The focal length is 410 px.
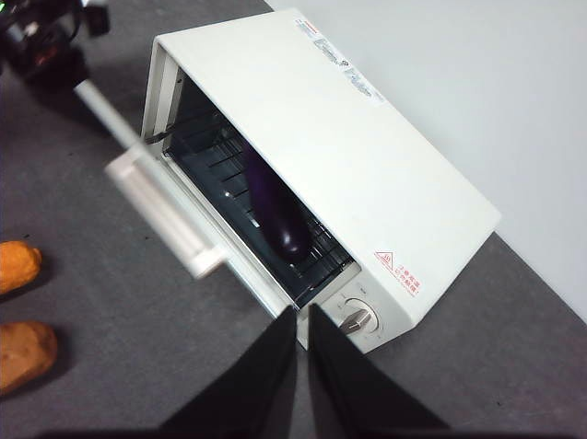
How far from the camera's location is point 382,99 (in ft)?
1.63

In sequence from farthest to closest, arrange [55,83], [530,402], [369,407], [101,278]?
[530,402] > [101,278] > [55,83] > [369,407]

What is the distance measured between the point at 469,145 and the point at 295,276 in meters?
0.44

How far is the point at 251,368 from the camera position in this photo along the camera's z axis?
0.08 metres

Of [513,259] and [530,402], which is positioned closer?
[530,402]

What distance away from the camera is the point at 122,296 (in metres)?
0.46

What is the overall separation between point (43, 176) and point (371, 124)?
389mm

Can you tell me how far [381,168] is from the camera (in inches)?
16.81

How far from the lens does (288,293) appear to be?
1.518 ft

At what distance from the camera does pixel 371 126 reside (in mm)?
460

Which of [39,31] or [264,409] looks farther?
[39,31]

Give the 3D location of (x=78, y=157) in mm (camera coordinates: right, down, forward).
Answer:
(-270, -78, 531)

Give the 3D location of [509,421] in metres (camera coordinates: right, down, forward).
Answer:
(0.297, 0.280, 0.570)

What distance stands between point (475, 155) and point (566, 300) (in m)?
0.31

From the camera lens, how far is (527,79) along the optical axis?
2.029 feet

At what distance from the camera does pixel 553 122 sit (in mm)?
621

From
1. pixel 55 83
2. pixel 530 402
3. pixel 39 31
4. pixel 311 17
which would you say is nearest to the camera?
pixel 39 31

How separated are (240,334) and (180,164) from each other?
8.59 inches

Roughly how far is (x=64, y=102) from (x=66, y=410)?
1.279 feet

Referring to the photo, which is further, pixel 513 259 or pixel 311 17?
pixel 311 17

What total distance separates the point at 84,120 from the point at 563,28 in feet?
2.17

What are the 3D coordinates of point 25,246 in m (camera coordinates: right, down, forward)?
(-0.269, 0.027, 0.423)

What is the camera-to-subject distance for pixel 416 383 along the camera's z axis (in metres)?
0.55
